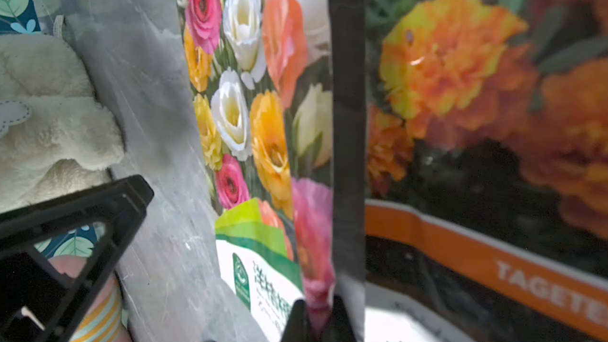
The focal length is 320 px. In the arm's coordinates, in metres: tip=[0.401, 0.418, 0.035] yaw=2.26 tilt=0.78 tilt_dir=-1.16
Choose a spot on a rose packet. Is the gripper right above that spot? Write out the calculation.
Rose packet: pixel (248, 50)
Spot straight below the gripper: (355, 286)
Offset right in the picture ≈ -0.041 m
Offset up in the picture ≈ 0.071 m
Picture right, in the arm's axes = (cos(yaw), sin(yaw)) = (cos(2.26), sin(2.26)) = (-0.636, 0.772)
Picture up, in the arm's axes = (-sin(yaw), cos(yaw)) = (-0.772, -0.636)
Move = offset right × picture right + offset up × picture up = -0.041 × (-0.636, 0.772) + 0.071 × (-0.772, -0.636) = (-0.029, -0.077) m
Target = tip + move = (0.401, 0.418) + (-0.029, -0.077) = (0.372, 0.341) m
Length of the move = √((-0.029)² + (-0.077)²) = 0.082 m
Lined up (within 0.02 m)? 0.082 ≥ 0.02, so no
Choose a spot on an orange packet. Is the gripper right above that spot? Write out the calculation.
Orange packet: pixel (530, 100)
Spot straight below the gripper: (355, 286)
Offset right in the picture ≈ 0.039 m
Offset up in the picture ≈ 0.064 m
Picture right, in the arm's axes = (cos(yaw), sin(yaw)) = (cos(2.26), sin(2.26)) = (-0.636, 0.772)
Picture up, in the arm's axes = (-sin(yaw), cos(yaw)) = (-0.772, -0.636)
Move = offset right × picture right + offset up × picture up = 0.039 × (-0.636, 0.772) + 0.064 × (-0.772, -0.636) = (-0.074, -0.011) m
Target = tip + move = (0.401, 0.418) + (-0.074, -0.011) = (0.327, 0.407) m
Length of the move = √((-0.074)² + (-0.011)²) = 0.075 m
Lined up (within 0.02 m)? 0.075 ≥ 0.02, so no
